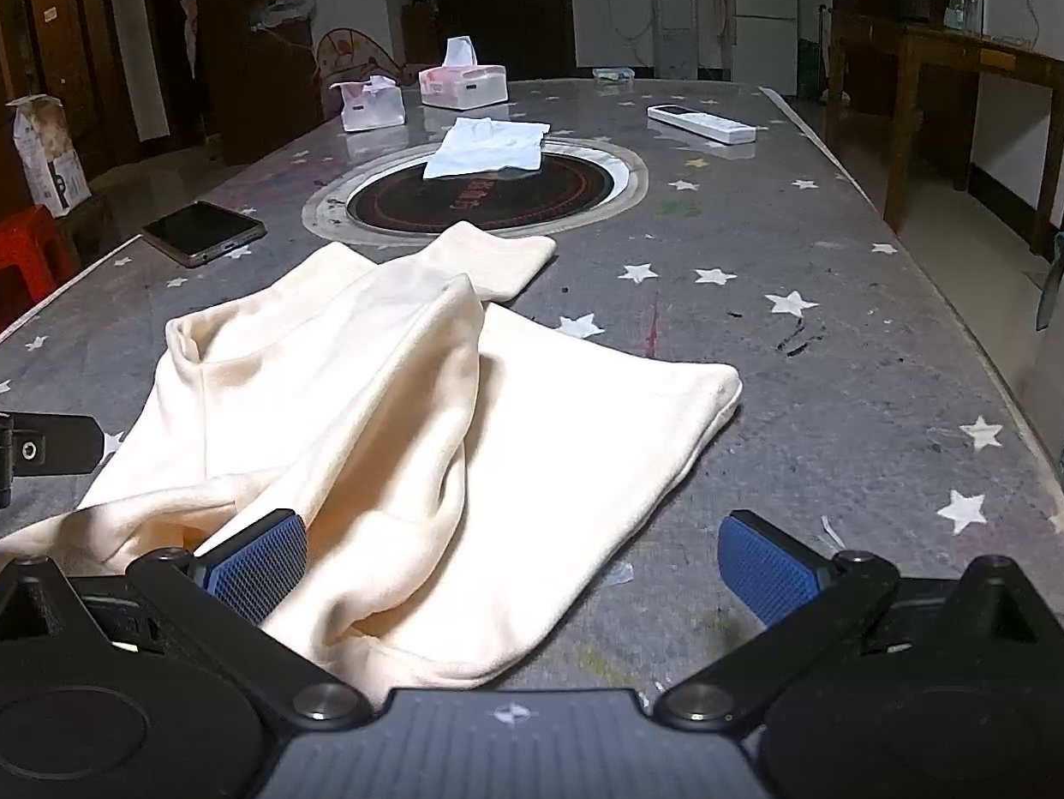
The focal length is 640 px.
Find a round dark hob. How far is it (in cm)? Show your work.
Pixel: (504, 199)
Opposite edges: (348, 205), (611, 185)
Size in the image = √((611 - 348)² + (205 - 185)²) = 264 px
Physical size ≈ 23.3 cm
Depth = focal length · physical size / size in the image = 640 · 23.3 / 264 = 56.5 cm
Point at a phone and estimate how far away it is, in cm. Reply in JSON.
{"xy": [200, 233], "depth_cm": 50.1}
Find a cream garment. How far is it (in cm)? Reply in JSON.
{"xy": [466, 458], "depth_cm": 24.2}
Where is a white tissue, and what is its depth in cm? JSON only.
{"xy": [475, 145], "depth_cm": 64.5}
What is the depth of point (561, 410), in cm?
26.1
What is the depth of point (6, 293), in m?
1.51
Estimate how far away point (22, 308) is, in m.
1.54
